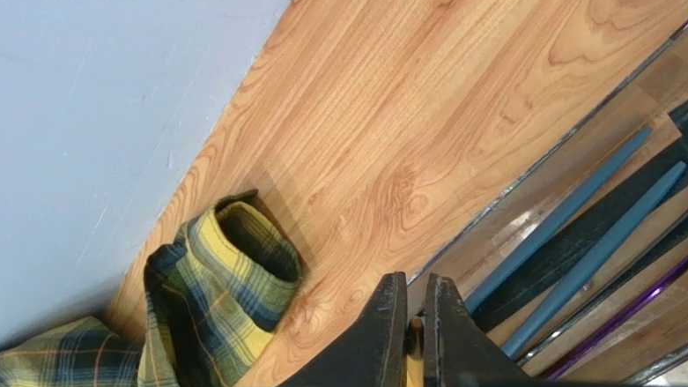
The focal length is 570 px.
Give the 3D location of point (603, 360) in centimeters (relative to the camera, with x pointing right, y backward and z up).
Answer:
(11.6, -23.9, -7.5)

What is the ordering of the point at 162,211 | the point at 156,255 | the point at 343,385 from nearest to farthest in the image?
the point at 343,385 < the point at 156,255 < the point at 162,211

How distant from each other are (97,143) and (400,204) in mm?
203

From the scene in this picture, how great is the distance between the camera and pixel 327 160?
352mm

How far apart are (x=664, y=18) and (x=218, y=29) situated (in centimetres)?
24.7

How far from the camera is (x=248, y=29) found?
0.37 metres

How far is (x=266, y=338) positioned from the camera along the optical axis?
39.7 cm

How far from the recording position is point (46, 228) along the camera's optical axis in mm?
429

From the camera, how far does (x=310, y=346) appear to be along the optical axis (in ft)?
1.24

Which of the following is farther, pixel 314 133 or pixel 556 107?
pixel 314 133

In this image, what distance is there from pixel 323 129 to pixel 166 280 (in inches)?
7.66

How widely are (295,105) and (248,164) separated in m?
0.06

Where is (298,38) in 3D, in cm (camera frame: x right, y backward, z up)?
(-2.7, -36.2, 9.5)

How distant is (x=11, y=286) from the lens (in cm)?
46.5

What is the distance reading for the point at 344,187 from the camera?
344mm

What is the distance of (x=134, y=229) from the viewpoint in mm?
489

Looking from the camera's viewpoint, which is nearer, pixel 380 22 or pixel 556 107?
pixel 556 107

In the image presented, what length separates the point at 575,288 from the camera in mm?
245

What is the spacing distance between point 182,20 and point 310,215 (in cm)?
13.4

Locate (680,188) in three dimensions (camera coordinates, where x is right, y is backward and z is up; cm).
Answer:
(13.5, -21.4, 0.3)

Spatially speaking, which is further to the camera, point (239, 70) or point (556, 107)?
point (239, 70)

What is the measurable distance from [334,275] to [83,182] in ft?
0.62

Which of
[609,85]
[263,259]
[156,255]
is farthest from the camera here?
[156,255]
